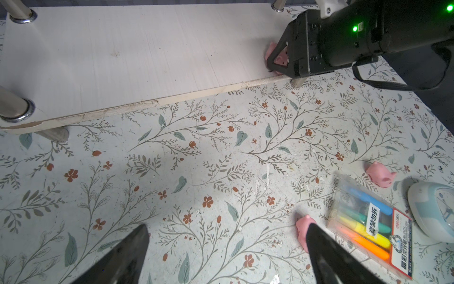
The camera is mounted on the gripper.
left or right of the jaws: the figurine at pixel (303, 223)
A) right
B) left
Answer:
A
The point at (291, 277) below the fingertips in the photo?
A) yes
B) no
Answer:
A
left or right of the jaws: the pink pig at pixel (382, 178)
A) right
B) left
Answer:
A
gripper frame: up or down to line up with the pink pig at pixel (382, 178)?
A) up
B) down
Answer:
B
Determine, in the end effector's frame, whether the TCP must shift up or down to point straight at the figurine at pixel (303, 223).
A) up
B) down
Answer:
B
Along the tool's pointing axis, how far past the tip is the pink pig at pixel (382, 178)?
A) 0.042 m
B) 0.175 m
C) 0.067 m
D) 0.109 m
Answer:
B
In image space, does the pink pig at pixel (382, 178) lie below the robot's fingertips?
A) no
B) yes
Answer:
A
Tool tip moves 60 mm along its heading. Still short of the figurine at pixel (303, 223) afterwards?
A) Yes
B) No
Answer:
A
